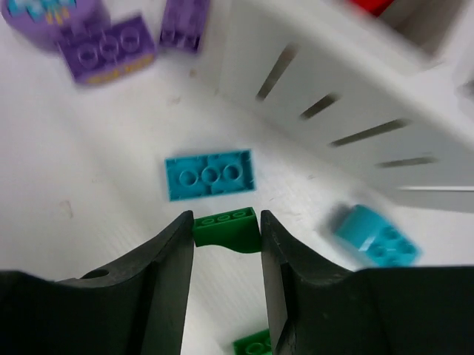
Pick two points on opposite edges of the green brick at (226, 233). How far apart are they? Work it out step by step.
Physical size ~ 1.7 cm
Endpoints: (222, 213), (229, 248)
Size in the image = sqrt((229 - 222)**2 + (248 - 213)**2) = 36 px
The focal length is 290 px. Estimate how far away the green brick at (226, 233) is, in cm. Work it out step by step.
Depth = focal length * physical size / size in the image = 290 * 1.7 / 36 = 13.7 cm
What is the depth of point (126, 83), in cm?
23.1
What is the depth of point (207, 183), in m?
0.216
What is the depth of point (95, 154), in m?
0.226
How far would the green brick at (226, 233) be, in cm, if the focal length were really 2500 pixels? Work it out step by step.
Depth = focal length * physical size / size in the image = 2500 * 1.7 / 36 = 118.1 cm
